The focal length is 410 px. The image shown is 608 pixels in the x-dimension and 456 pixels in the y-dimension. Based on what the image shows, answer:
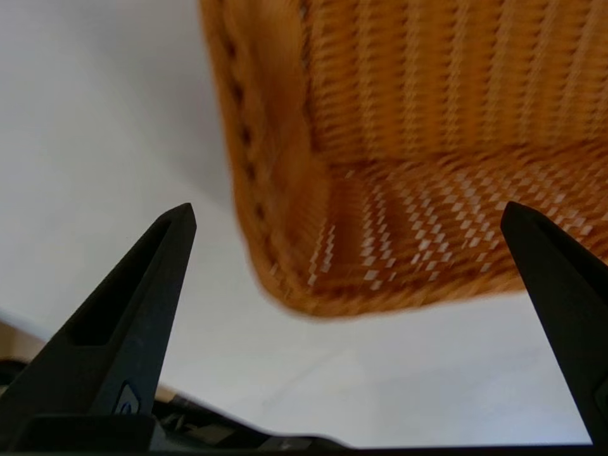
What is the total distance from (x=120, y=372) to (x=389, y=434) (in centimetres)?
35.1

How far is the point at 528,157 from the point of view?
0.225 meters

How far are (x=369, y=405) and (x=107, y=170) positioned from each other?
0.884 feet

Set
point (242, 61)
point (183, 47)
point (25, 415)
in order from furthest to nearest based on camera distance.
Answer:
point (183, 47) > point (242, 61) > point (25, 415)

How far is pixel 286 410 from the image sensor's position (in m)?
0.330

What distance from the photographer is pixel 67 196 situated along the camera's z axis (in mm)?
225

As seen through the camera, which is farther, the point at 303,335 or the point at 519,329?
the point at 519,329

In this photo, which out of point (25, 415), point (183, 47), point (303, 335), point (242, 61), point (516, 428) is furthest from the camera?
point (516, 428)

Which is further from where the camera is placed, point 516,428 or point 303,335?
point 516,428

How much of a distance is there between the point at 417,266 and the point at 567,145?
132mm

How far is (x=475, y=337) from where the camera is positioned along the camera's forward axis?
1.051ft

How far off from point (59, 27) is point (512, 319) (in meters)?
0.346

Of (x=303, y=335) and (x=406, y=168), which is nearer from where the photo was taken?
(x=406, y=168)

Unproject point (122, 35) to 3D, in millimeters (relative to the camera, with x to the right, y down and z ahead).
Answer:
(-83, -89, 193)

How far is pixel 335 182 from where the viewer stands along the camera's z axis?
21.8 centimetres

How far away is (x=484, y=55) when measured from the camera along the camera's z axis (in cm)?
20.0

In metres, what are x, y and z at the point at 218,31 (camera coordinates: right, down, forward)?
(-0.024, -0.056, 0.119)

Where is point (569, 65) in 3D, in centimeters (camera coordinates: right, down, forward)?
(13.9, -8.5, 20.6)

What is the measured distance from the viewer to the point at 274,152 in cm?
14.7

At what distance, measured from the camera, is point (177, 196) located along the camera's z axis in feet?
0.763

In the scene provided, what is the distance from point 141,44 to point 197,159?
0.060 meters

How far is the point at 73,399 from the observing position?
0.211ft

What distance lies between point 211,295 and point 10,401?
20.3 cm
